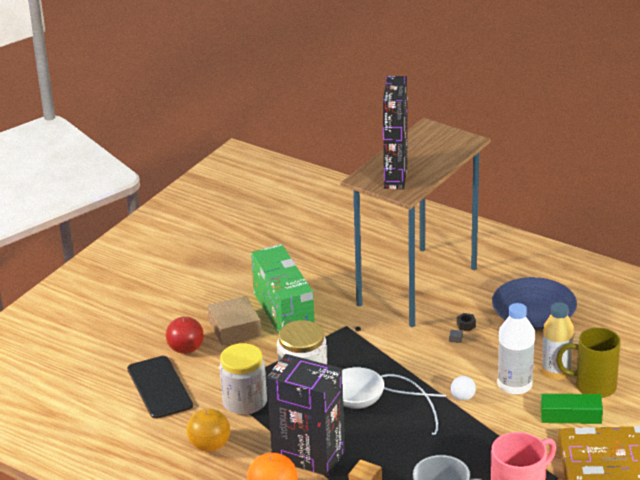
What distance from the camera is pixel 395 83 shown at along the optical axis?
2978 millimetres

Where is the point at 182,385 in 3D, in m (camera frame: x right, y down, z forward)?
(-0.244, 0.258, 3.026)

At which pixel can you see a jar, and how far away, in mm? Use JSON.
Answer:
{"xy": [243, 379], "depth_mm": 2912}

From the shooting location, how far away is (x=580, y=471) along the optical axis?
2779 mm

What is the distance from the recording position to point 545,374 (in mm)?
3023

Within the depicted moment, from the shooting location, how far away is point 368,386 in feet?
9.849

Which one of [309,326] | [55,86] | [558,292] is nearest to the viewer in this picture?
[309,326]

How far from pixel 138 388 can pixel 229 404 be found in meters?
0.180

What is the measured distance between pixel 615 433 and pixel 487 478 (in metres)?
0.235

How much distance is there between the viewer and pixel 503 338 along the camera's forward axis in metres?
2.935

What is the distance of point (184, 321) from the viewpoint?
10.137 feet

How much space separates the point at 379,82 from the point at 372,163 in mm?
2199

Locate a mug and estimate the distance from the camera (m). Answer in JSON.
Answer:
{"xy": [520, 457], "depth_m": 2.796}

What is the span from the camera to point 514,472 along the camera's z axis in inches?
106.50

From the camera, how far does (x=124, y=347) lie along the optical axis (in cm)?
313.7

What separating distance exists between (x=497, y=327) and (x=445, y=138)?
1.192 ft

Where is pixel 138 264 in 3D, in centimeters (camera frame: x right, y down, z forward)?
(-35.8, 4.8, 335.9)

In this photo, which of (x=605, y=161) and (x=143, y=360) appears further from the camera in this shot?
(x=605, y=161)

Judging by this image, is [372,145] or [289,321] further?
[372,145]
